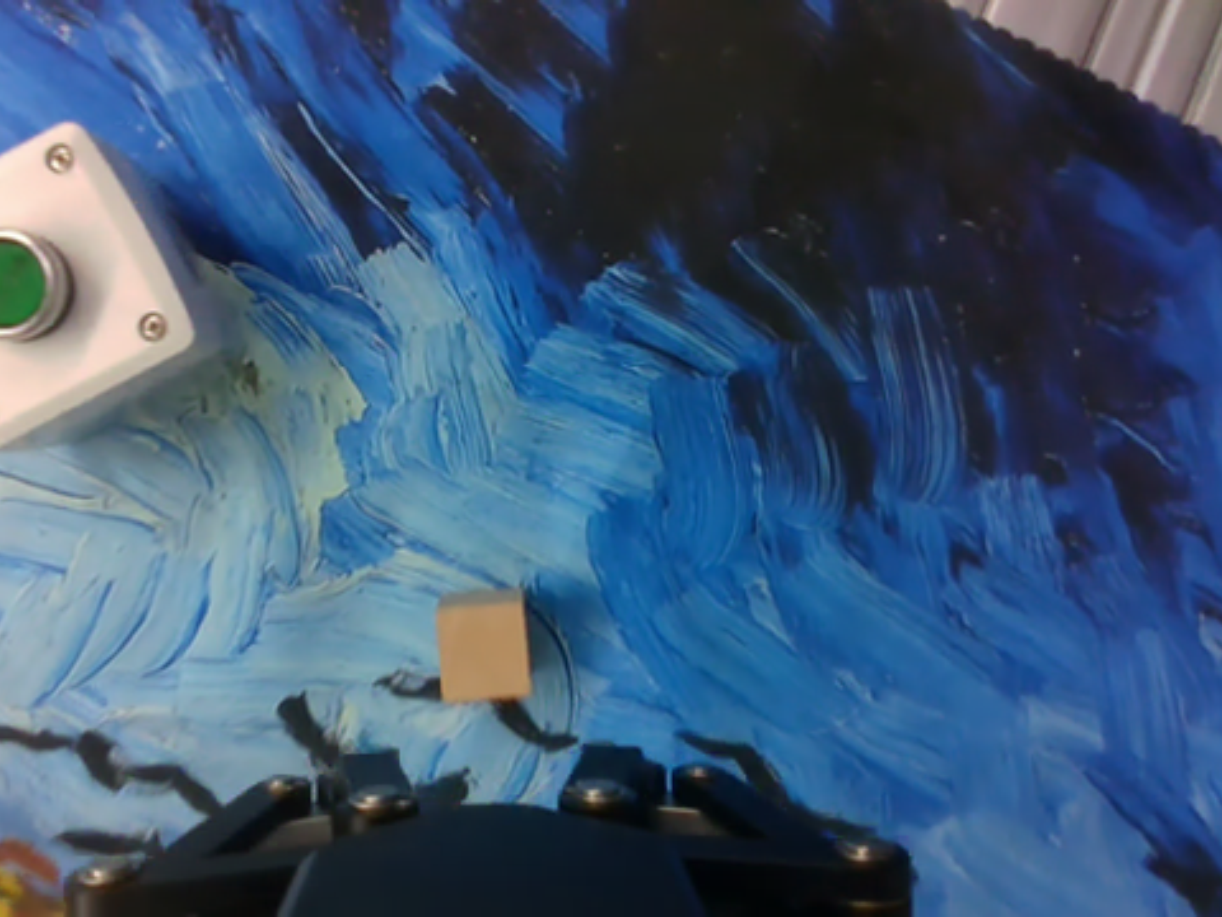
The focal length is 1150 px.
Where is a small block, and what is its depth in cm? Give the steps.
Pixel: (482, 622)
Edge pixels: (479, 592), (487, 698)
Apparent span = sqrt((487 - 479)^2 + (698 - 592)^2) = 106 px
Real span ≈ 3.4 cm
Depth = focal length * real span / apparent span = 1150 * 3.4 / 106 = 36.9 cm
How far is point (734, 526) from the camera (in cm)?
39.1
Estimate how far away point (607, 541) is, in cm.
38.9
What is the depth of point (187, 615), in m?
0.387
